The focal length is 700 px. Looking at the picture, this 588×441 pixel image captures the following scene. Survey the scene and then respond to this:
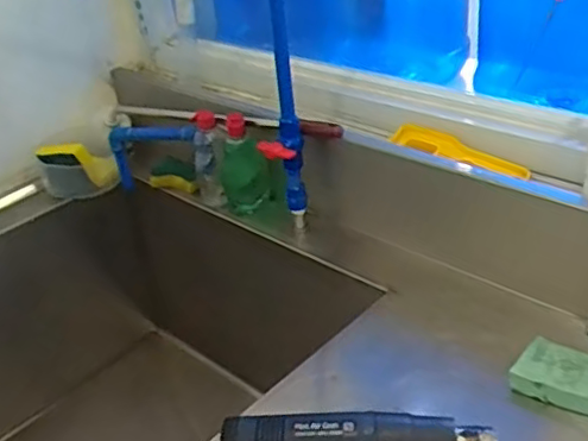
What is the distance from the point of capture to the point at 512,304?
0.839 metres

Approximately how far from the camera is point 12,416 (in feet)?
4.033

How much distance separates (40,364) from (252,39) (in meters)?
0.722

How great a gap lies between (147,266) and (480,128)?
64.4 centimetres

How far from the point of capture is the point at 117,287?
4.123 feet

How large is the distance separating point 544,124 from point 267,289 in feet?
1.559

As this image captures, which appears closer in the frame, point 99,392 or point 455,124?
point 455,124

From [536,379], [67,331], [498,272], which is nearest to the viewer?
[536,379]

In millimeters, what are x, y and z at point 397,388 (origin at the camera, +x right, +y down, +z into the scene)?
(117, 190, 794)

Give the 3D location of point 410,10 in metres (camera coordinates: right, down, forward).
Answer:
(0.190, -0.344, 1.144)

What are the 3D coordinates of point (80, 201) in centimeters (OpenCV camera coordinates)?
(-35.8, -3.2, 116.4)

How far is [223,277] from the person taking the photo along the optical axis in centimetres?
115.1

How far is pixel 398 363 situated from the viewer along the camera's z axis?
2.686 feet

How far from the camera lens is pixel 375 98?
1.047 meters

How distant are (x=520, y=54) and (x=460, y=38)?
0.490 feet

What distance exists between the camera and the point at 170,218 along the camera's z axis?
1.197 m

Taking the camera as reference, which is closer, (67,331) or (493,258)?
(493,258)

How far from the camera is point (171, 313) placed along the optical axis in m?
1.231

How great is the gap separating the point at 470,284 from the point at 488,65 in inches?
14.60

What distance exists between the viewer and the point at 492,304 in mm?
852

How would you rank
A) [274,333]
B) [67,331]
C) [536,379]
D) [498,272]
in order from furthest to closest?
[67,331], [274,333], [498,272], [536,379]

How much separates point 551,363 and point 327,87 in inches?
20.82

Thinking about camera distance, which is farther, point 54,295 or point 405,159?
point 54,295
